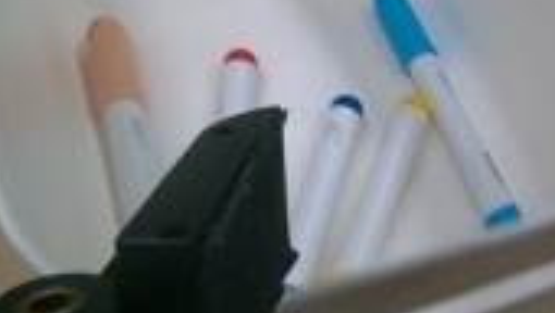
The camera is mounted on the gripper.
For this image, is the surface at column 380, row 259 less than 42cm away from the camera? yes
